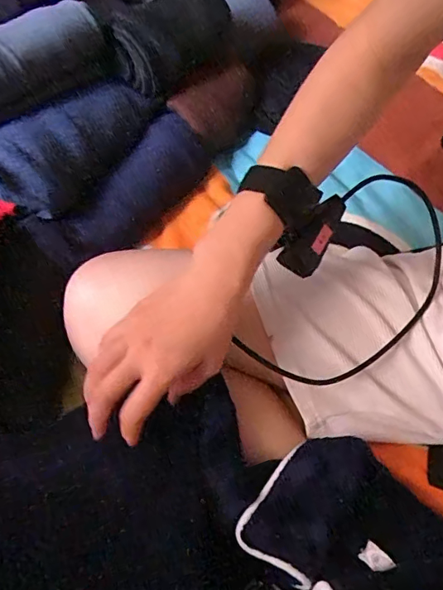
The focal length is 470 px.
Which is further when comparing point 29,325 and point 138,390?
point 29,325

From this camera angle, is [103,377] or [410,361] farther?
[410,361]

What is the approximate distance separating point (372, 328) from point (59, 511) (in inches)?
13.16

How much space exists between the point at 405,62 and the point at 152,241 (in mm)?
354

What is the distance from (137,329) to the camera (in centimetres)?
36.9

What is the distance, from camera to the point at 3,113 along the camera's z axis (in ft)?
1.745

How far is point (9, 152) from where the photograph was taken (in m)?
0.502

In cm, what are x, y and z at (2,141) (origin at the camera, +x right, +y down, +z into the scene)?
(-22.9, -16.1, 50.6)

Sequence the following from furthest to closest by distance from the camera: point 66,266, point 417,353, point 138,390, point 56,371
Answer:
point 66,266
point 56,371
point 417,353
point 138,390

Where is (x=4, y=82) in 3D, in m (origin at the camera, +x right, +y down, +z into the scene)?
(-0.233, -0.228, 0.519)

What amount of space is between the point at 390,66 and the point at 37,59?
0.397 m

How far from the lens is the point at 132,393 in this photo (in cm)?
35.7

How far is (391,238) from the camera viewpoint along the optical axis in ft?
2.014

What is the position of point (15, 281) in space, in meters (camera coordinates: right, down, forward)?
(-0.204, -0.013, 0.475)

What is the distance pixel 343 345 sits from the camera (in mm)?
423

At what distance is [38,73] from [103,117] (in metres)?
0.086

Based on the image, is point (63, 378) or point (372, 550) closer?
point (372, 550)

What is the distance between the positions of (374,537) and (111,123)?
1.787 feet

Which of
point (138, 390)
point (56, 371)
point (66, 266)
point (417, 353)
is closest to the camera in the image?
point (138, 390)

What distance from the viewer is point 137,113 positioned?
62.7cm

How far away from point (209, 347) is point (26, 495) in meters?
0.240

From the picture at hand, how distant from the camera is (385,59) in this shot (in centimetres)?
34.0

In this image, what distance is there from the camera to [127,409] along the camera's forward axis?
35.8cm
